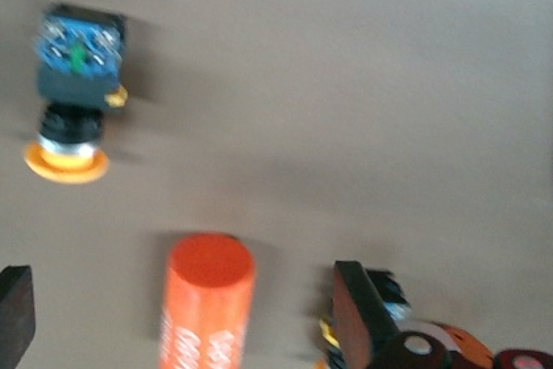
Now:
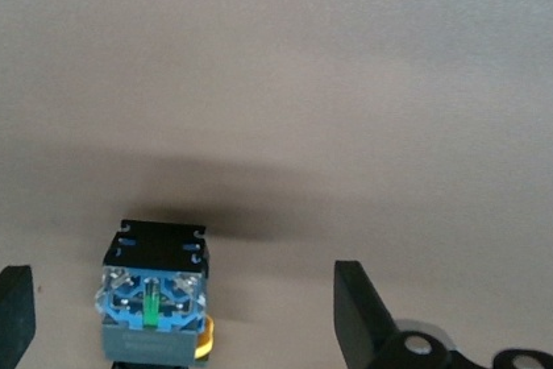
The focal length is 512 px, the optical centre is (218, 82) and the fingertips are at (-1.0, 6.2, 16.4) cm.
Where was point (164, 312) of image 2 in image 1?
[88, 62]
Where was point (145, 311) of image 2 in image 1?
[73, 60]
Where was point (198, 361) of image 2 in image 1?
[112, 110]
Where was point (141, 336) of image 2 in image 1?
[69, 80]
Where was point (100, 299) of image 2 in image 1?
[38, 44]
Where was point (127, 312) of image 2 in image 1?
[58, 60]
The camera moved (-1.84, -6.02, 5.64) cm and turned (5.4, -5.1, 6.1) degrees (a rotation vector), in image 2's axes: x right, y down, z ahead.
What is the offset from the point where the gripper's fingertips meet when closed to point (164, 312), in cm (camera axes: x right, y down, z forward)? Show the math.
Match in image 1: (88, 62)
Lens distortion: small
Without the rotation = (88, 62) rotated by (-5.4, 5.1, -6.1) degrees = (136, 121)
Shift in y = 121 - 312 = -191 px
Pixels from centre = 121 - 82 = 39 px
Depth = (focal length * move down - pixels from centre * move ahead) / shift = (512 * (-6.02) - 39 * 5.64) / (-191) = (-3082.24 - 219.96) / (-191) = -3302.2 / (-191) = 17.3 cm
Right of the camera = (x - centre x) * depth / focal length = (164 - 218) * 17.3 / 512 = -1.8 cm
Down from the camera = (y - centre y) * depth / focal length = (312 - 82) * 17.3 / 512 = 7.8 cm
Offset = (right, down, depth) - fingertips = (-1.8, 7.8, 17.3) - (-1.0, 6.2, 16.4) = (-0.8, 1.6, 0.9) cm
Between the fingers? maybe
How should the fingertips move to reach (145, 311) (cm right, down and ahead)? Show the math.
Match in image 1: (73, 60)
Lens distortion: small
Without the rotation = (73, 60) rotated by (-5.4, 5.1, -6.1) degrees = (122, 121)
Shift in y = 121 - 311 = -190 px
Pixels from centre = 121 - 82 = 39 px
Depth = (focal length * move down - pixels from centre * move ahead) / shift = (512 * (-6.02) - 39 * 5.64) / (-190) = (-3082.24 - 219.96) / (-190) = -3302.2 / (-190) = 17.4 cm
Right of the camera = (x - centre x) * depth / focal length = (145 - 218) * 17.4 / 512 = -2.5 cm
Down from the camera = (y - centre y) * depth / focal length = (311 - 82) * 17.4 / 512 = 7.8 cm
Offset = (right, down, depth) - fingertips = (-2.5, 7.8, 17.4) - (-1.0, 6.2, 16.4) = (-1.5, 1.6, 1.0) cm
Between the fingers? maybe
